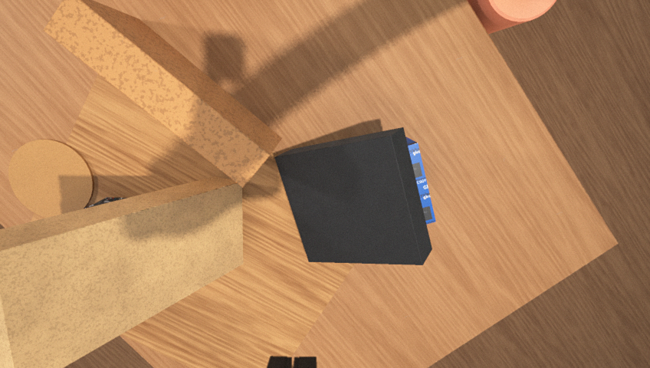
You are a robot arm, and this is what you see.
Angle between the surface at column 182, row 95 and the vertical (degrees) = 90
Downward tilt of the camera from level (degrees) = 76
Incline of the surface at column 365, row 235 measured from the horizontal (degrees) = 34
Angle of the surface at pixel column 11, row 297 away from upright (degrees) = 29
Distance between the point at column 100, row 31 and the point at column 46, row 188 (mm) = 267
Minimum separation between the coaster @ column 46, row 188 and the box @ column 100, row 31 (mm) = 139
